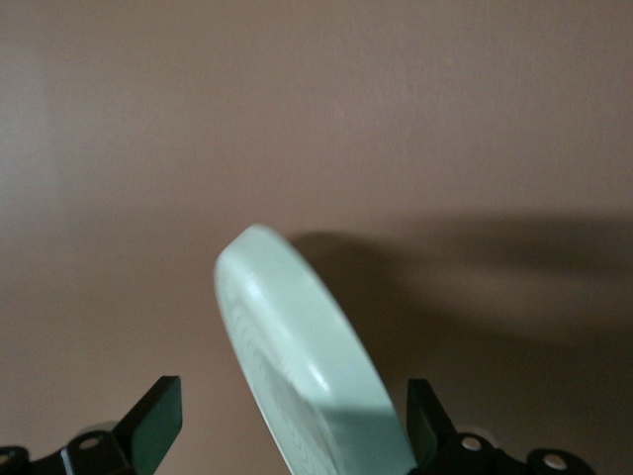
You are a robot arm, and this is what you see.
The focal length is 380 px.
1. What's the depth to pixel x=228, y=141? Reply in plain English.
Roughly 257 millimetres from the viewpoint.
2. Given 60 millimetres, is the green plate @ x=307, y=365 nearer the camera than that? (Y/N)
N
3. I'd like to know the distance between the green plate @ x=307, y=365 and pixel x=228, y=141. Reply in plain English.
approx 179 millimetres
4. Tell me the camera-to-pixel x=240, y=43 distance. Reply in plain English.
238 millimetres.
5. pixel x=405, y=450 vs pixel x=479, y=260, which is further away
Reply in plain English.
That's pixel x=479, y=260.
